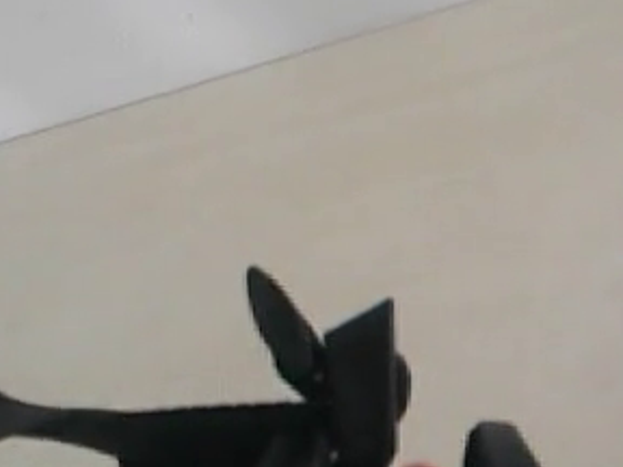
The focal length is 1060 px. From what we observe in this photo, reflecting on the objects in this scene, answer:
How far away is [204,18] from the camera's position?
631 mm

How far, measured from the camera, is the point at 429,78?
1.868 feet

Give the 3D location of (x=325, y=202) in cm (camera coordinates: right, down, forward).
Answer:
(0.7, -1.6, 55.4)

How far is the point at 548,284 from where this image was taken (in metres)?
0.442

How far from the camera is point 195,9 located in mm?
625

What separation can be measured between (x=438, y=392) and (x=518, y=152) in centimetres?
12.8

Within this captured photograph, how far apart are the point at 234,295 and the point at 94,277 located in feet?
0.373

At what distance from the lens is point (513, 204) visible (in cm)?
48.0

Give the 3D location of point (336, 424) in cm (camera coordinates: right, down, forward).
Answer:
(0.3, 2.0, 11.5)

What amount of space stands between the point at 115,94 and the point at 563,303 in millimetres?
375

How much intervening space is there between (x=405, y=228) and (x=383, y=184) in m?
0.036

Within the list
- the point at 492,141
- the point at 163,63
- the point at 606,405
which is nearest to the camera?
the point at 606,405

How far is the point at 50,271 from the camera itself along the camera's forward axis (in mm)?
652

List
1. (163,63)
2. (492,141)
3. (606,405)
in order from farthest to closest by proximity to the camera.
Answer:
(163,63), (492,141), (606,405)

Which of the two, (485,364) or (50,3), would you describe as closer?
(485,364)

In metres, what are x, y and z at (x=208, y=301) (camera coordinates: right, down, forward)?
(-0.053, 0.035, 0.557)

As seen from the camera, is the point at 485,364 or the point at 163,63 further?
the point at 163,63

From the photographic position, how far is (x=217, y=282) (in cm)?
56.2

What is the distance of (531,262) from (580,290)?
3.0cm

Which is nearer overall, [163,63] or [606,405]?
[606,405]

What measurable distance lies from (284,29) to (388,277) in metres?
0.200

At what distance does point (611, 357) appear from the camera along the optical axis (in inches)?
15.91

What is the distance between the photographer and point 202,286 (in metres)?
0.567
